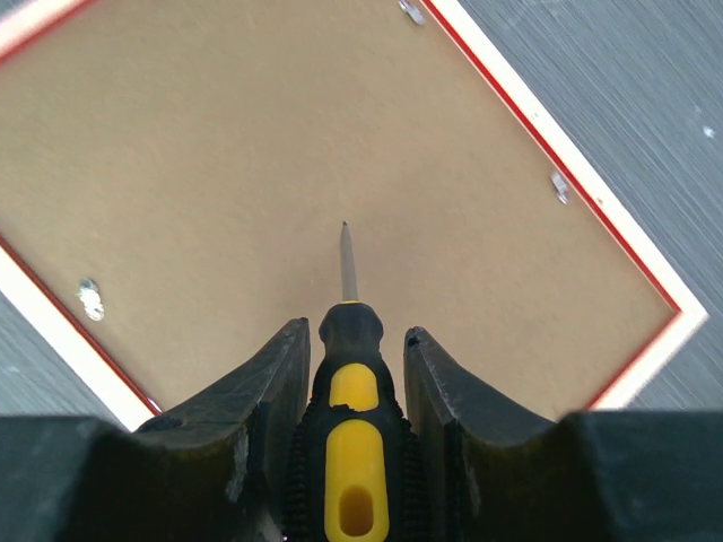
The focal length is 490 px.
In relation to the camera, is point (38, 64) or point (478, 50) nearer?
point (38, 64)

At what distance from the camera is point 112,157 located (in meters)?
0.304

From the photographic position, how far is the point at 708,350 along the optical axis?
36.2cm

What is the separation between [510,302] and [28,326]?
0.308 metres

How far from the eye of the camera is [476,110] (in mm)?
343

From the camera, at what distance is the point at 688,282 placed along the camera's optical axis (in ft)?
1.194

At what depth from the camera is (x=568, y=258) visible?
1.144 ft

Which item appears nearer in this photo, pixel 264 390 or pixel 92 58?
pixel 264 390

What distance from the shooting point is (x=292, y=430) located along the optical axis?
11.9 cm

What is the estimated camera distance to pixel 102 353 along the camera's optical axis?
0.293 metres

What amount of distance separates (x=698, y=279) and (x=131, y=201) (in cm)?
40.7

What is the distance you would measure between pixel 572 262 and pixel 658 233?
0.077 m

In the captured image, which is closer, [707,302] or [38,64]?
[38,64]

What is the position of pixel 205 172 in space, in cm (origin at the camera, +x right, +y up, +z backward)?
(-9.9, 6.2, -31.0)

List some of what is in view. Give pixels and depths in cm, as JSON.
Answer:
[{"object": "black-and-yellow screwdriver", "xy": [354, 390], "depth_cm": 11.6}]

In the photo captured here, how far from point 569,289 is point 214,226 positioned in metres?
0.249

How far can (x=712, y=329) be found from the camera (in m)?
0.364

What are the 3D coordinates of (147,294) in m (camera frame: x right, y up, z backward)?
(-0.131, -0.014, -0.300)
